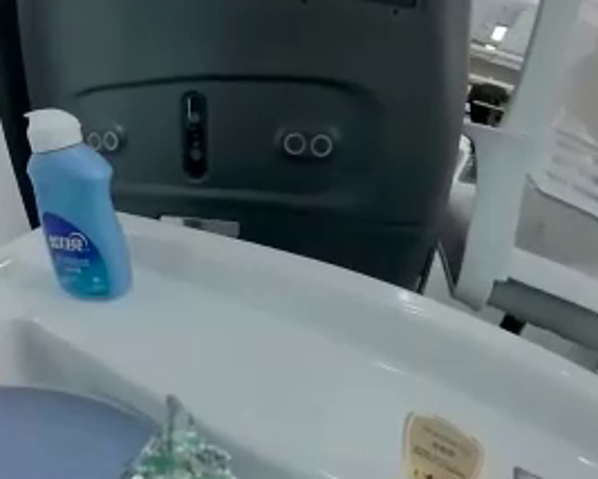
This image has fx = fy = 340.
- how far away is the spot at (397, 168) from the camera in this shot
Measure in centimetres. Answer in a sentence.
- That's 37.6 centimeters.
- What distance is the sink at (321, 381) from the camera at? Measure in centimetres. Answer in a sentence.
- That's 15.4 centimeters.
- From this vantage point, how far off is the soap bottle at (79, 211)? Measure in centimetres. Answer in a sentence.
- The camera is 16.4 centimeters from the soap bottle at (79, 211).
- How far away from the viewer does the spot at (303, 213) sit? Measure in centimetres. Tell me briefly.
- Close to 38.6 centimeters.
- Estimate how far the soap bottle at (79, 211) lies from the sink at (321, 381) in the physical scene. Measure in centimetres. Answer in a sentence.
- My estimate is 15.6 centimeters.
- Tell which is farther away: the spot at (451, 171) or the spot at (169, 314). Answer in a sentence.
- The spot at (451, 171) is the more distant one.
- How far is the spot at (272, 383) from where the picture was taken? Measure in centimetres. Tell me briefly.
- About 14.9 centimeters.
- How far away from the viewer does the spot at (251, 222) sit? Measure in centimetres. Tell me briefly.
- Looks like 39.2 centimeters.
